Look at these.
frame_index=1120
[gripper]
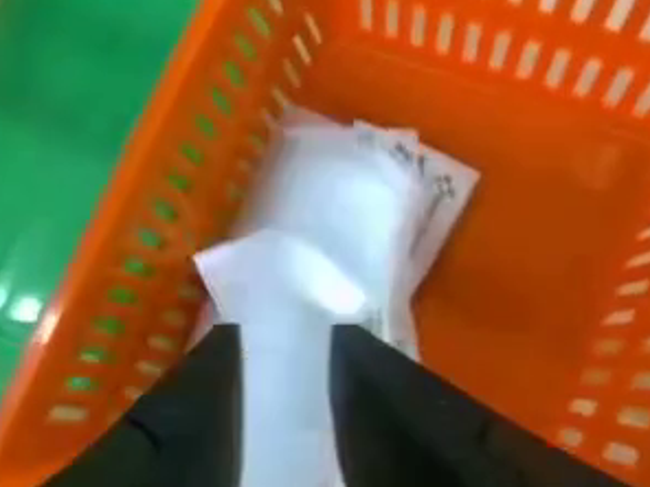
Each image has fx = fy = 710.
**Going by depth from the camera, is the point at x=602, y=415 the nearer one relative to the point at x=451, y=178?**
Yep.

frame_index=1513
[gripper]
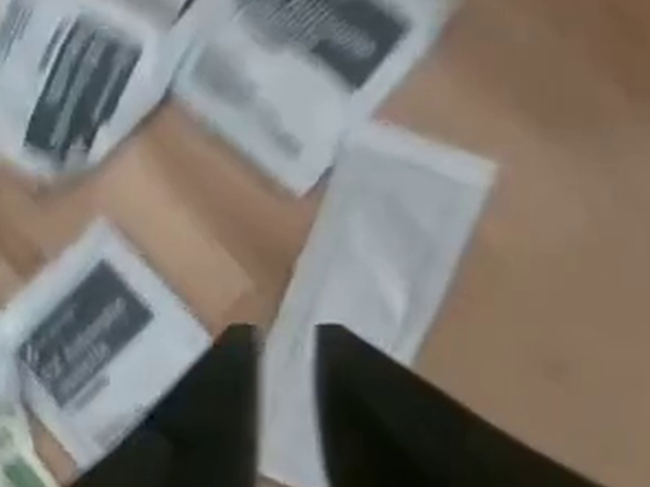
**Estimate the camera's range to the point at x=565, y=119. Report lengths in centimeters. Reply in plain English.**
Estimated at 16.4 cm.

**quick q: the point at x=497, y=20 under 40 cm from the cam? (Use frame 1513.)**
Yep.

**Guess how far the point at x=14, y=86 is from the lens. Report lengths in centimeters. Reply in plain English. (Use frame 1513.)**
Maybe 17.5 cm.

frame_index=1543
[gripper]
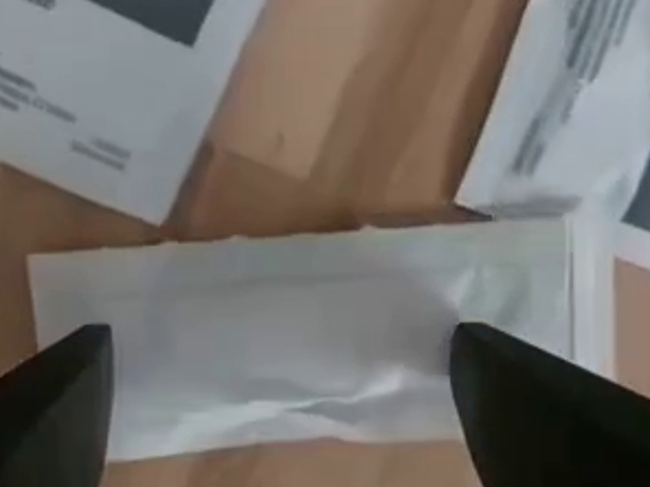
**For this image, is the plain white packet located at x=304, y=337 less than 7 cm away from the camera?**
Nope.

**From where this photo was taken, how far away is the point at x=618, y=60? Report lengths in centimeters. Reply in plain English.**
About 11.7 cm.

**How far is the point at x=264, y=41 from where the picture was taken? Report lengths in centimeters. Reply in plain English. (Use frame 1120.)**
The depth is 16.8 cm.

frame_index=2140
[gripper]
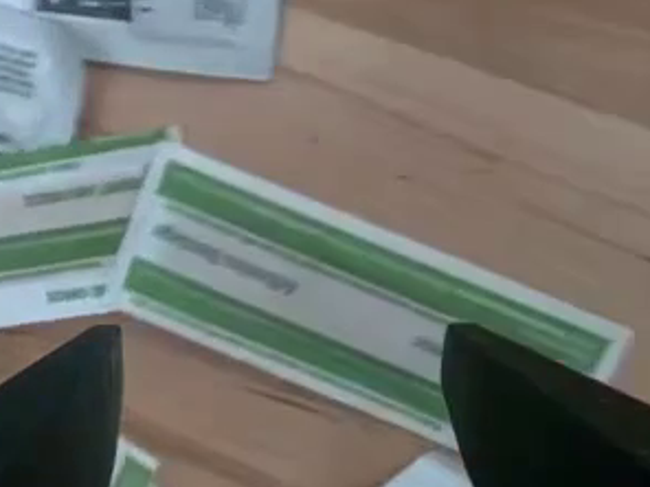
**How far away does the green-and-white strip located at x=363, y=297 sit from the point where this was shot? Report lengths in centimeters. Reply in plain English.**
About 13.4 cm.

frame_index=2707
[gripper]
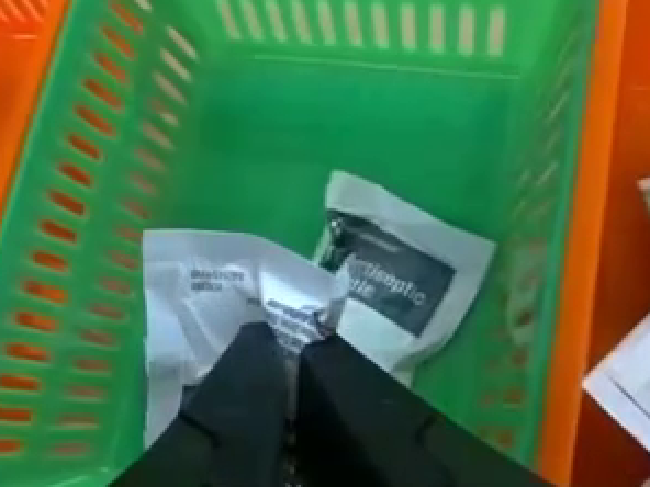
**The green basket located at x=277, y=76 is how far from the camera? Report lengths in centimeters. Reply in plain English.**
Approximately 19.9 cm.

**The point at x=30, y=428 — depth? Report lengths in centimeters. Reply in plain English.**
About 15.5 cm from the camera.

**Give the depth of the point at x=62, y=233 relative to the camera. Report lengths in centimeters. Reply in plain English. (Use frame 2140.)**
The camera is 13.8 cm from the point at x=62, y=233.

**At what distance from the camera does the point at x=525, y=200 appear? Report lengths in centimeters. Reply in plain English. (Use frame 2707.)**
Somewhere near 16.4 cm.

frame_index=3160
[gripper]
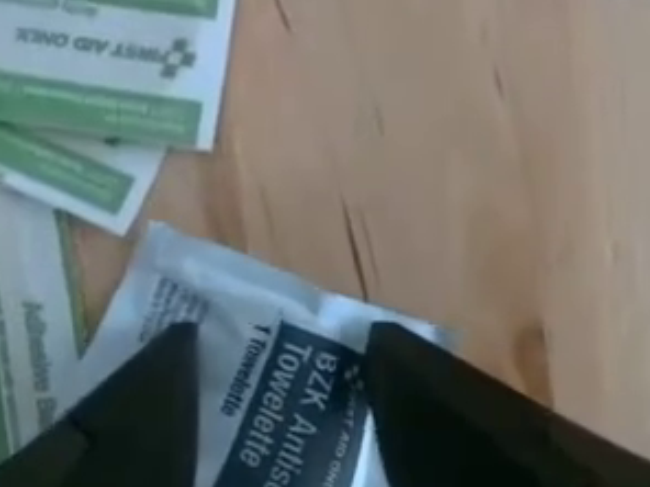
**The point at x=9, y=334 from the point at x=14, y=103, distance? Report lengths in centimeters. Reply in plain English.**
My estimate is 3.4 cm.

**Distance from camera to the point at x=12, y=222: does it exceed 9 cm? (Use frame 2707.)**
Yep.

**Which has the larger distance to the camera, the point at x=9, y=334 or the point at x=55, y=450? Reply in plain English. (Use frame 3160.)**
The point at x=9, y=334, I'd say.

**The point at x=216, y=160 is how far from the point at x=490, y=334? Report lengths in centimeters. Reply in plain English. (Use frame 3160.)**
Best guess: 4.7 cm.

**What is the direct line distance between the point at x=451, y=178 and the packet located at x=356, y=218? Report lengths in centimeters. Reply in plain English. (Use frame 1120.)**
About 3.2 cm, straight-line.

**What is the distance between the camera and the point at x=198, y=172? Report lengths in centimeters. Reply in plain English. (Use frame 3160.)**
It's roughly 10.2 cm from the lens.

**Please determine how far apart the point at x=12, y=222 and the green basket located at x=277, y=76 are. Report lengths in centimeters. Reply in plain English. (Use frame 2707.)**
About 8.8 cm.

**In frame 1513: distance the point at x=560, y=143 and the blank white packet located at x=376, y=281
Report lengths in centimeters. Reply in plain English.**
Just about 5.1 cm.

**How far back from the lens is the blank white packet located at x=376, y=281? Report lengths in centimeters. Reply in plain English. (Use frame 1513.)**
17.1 cm.

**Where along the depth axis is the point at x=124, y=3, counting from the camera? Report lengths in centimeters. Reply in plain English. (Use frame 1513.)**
Roughly 17.1 cm.

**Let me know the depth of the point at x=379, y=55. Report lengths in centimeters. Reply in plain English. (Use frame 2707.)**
I'd say 19.1 cm.

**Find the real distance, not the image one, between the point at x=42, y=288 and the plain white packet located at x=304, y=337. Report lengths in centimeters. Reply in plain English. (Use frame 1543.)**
That's roughly 4.2 cm.

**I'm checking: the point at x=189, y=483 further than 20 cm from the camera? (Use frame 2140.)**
Nope.

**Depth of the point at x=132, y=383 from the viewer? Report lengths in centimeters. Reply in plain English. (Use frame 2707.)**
About 18.5 cm.

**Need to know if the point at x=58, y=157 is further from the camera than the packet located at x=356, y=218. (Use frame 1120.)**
Yep.

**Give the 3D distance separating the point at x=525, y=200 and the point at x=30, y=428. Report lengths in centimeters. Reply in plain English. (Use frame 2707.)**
I get 12.2 cm.

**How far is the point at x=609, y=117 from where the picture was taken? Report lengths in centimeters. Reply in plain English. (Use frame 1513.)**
16.3 cm, roughly.

